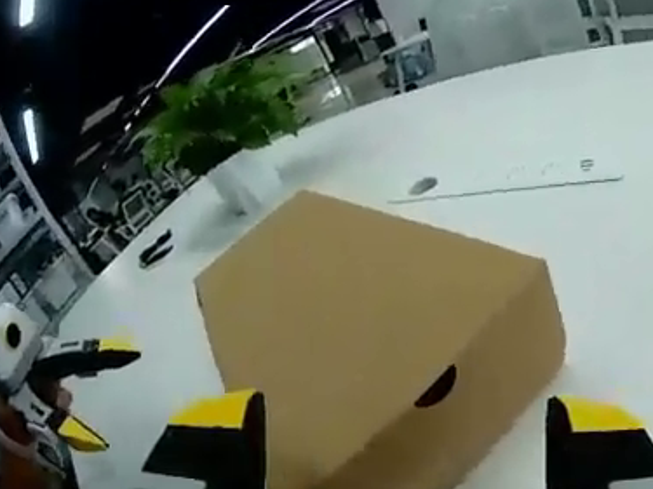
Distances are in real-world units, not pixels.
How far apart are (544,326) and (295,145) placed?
1.06m

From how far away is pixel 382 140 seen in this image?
2.394 feet

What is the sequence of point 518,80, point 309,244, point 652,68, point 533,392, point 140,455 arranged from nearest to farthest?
point 533,392
point 309,244
point 140,455
point 652,68
point 518,80

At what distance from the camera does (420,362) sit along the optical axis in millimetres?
137

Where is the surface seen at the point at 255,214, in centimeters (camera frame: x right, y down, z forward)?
(-15.1, -6.1, 76.1)

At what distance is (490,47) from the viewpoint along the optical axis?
830mm

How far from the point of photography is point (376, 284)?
19.6cm

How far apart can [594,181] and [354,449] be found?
1.096 feet

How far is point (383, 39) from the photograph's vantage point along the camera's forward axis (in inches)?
192.28

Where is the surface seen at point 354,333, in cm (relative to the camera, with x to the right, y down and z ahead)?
(1.3, 4.4, 17.6)

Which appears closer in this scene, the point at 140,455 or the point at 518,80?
the point at 140,455

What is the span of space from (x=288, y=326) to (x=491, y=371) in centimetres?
11.8

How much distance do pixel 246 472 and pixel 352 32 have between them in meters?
6.01

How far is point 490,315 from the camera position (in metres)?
0.13

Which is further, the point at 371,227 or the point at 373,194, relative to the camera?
the point at 373,194

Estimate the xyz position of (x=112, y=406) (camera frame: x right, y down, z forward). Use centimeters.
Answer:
(-33.5, 24.1, 44.8)

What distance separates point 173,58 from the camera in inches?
181.91

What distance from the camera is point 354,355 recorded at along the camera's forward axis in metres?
0.16

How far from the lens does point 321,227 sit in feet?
0.97

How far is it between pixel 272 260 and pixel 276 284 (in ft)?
0.14

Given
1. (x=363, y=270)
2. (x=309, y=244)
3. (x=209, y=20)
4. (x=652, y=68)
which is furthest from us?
(x=209, y=20)

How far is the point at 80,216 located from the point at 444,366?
19.040ft

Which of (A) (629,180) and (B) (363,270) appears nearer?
(B) (363,270)
